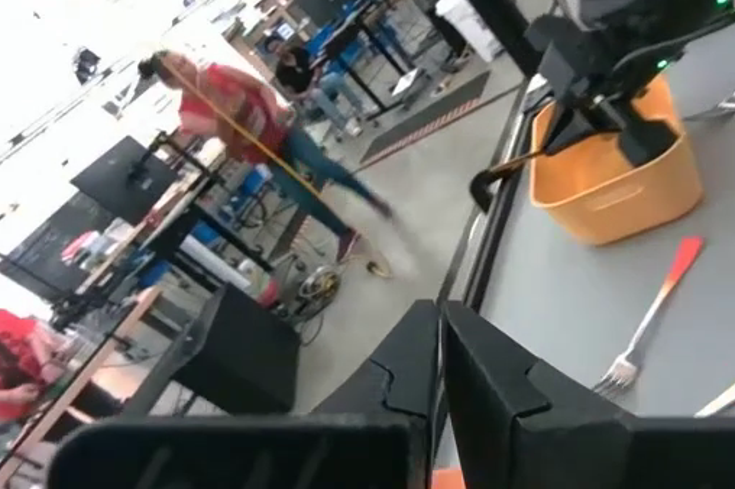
Looking at a transparency of this image from its reverse side, is the bin at (609, 198) to the left or right?
A) right
B) left
Answer:
B
Would turning the camera to the right make the fork at (618, 378) drift toward the edge of the frame?
A) no
B) yes
Answer:
A
